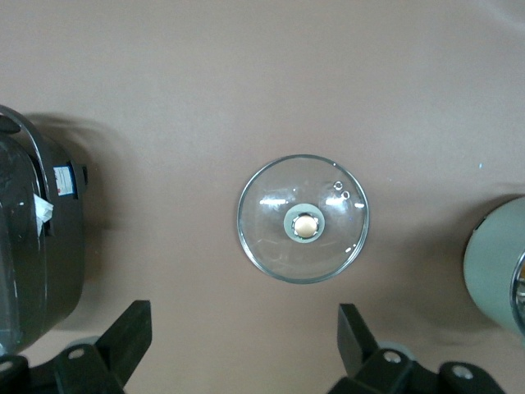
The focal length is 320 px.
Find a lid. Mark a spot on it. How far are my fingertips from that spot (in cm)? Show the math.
Where the fingertips would meet: at (245, 320), depth ~ 16.4 cm
Lid: at (303, 217), depth ~ 52.6 cm
Forward = object depth - fingertip depth = 52.6 - 16.4 = 36.2 cm
Right of the fingertips ~ 7.4 cm
Down from the fingertips ~ -3.5 cm
Total distance = sqrt(forward**2 + right**2 + down**2) = sqrt(36.2**2 + 7.4**2 + (-3.5)**2) = 37.1 cm
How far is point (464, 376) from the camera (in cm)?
9.4
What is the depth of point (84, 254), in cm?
56.9
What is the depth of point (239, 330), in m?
0.62
